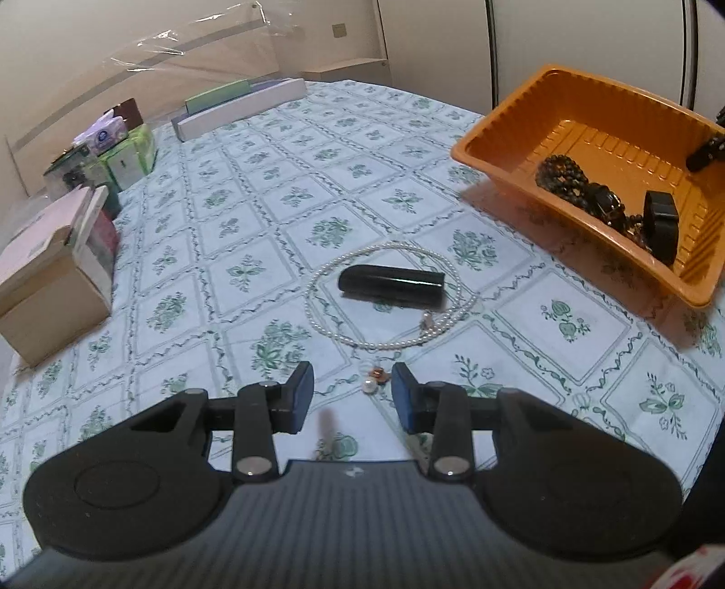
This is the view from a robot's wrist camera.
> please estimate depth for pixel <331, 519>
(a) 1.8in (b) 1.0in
(a)
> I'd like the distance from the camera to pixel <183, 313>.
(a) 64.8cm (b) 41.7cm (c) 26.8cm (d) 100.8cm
(c)
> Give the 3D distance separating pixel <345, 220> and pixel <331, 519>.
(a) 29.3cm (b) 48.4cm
(a)
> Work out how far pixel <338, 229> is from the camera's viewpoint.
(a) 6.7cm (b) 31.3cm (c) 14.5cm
(b)
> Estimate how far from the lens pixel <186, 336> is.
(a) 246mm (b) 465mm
(a)
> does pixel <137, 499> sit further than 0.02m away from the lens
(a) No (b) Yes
(b)
